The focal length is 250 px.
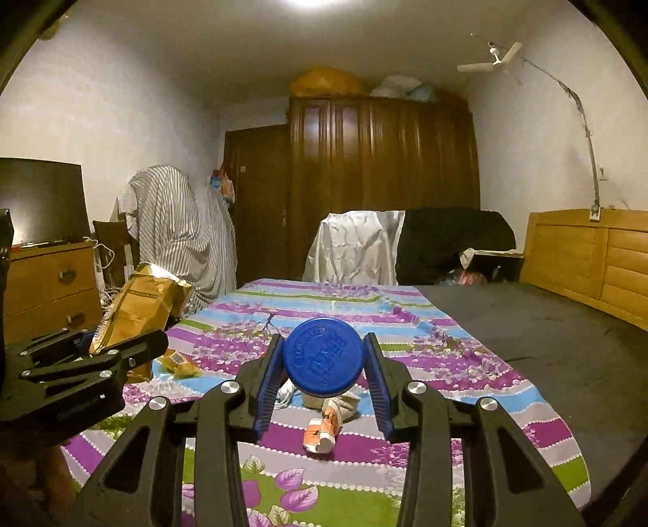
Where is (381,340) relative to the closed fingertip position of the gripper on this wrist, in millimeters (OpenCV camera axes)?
(162, 141, 567)

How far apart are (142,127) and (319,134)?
63.50 inches

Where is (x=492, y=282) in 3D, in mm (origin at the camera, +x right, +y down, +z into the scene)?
(1163, 24, 1457)

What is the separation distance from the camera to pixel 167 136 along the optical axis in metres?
1.647

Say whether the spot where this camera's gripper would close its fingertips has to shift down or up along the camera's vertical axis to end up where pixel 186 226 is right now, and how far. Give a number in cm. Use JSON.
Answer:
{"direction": "up", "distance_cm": 40.5}

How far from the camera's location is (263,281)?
4.663 feet

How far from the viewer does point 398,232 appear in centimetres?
197.1

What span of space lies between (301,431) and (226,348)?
0.357m

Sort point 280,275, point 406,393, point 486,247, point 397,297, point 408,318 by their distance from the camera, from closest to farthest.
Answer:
point 406,393, point 408,318, point 397,297, point 486,247, point 280,275

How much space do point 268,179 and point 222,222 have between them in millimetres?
860

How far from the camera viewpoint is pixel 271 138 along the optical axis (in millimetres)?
2608

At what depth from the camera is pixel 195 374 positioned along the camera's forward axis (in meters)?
0.457

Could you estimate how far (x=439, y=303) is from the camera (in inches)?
42.43

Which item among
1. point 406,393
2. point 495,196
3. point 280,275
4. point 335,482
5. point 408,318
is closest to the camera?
point 406,393

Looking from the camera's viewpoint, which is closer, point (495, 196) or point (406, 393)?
point (406, 393)

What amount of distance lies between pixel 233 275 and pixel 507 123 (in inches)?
115.35

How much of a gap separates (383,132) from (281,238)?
1607 millimetres

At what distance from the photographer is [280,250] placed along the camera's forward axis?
283.7cm

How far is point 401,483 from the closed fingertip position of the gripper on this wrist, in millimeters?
263

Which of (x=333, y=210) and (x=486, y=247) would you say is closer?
(x=486, y=247)

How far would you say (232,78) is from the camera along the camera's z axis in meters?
1.872

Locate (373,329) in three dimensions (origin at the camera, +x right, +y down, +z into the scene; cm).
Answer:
(15.4, 16.0, 77.6)

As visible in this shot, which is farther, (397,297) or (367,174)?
(367,174)

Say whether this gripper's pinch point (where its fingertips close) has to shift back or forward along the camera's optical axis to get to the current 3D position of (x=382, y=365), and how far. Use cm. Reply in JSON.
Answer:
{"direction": "back", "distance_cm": 3.4}

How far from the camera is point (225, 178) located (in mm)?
2575

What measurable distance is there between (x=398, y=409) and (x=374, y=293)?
1.143 metres

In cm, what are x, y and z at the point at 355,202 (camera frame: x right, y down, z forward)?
(28.4, -69.9, 220.3)
